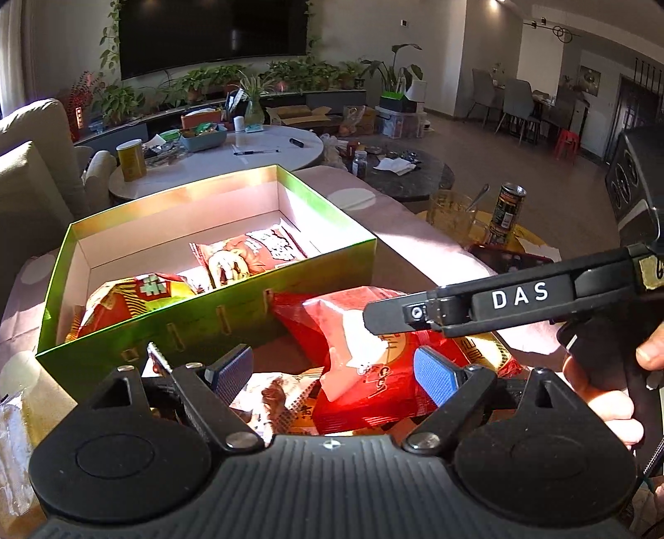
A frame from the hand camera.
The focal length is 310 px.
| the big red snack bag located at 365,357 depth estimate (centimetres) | 16.1 |
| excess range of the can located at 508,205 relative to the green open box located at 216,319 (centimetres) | 27.9 |
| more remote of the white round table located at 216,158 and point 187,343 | white round table located at 216,158 |
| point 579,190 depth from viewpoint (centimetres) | 235.3 |
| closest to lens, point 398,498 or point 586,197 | point 398,498 |
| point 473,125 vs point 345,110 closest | point 345,110 |
